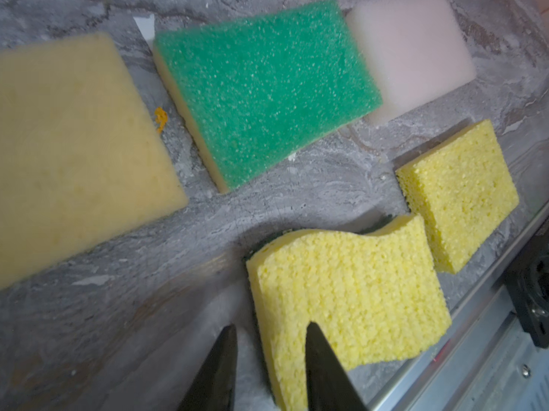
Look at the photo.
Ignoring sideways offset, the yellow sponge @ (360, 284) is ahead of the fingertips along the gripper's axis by 3 cm.
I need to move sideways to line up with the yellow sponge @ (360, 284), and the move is 5 cm right.
